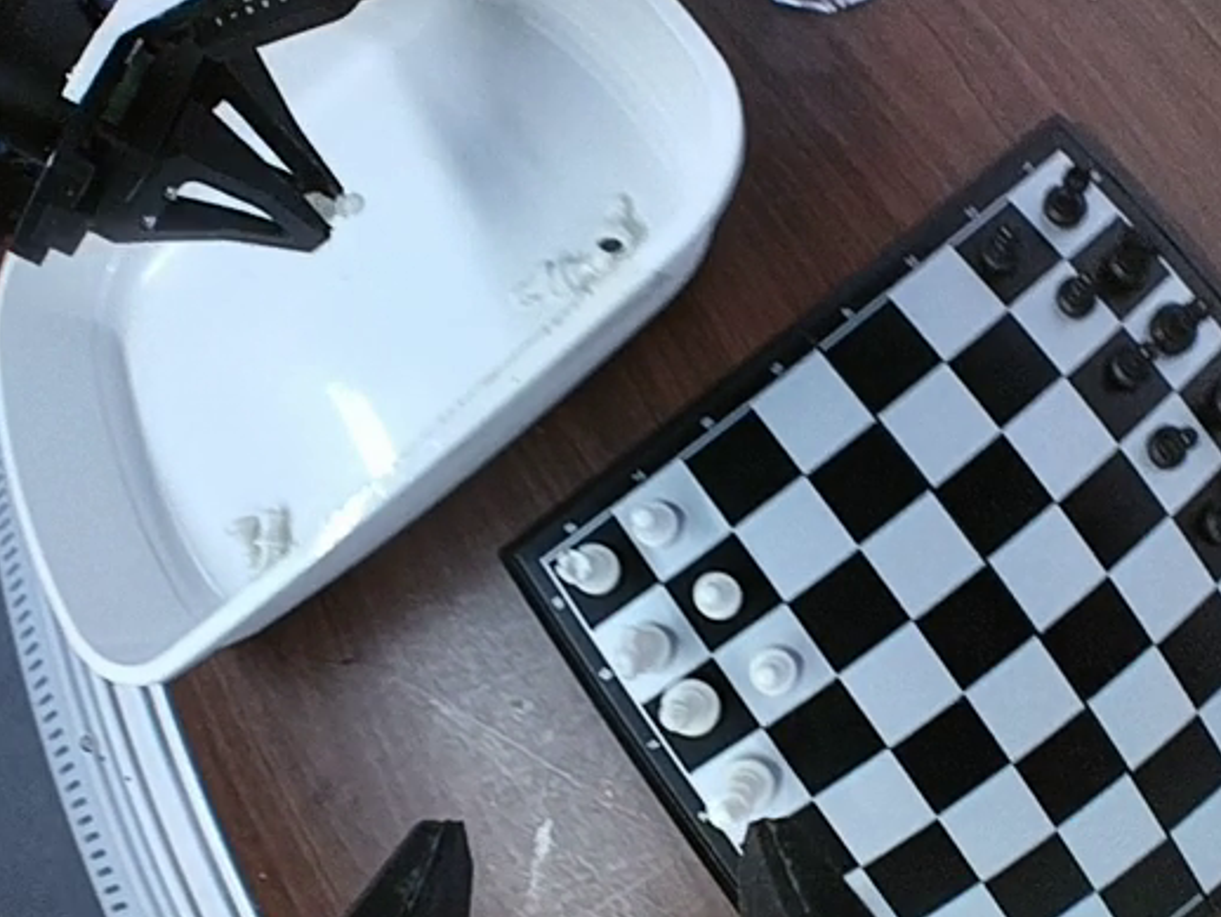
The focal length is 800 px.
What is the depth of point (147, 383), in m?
0.398
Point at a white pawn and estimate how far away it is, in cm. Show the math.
Pixel: (691, 706)
Opposite edges: (661, 708), (720, 708)
Size in the image = 720 - 661 = 59 px
Actual size ≈ 2.0 cm
Depth = focal length × actual size / size in the image = 800 × 2.0 / 59 = 27.1 cm
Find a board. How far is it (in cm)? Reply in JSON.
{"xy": [1054, 722], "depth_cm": 22.8}
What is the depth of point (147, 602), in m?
0.330
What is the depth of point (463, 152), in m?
0.357
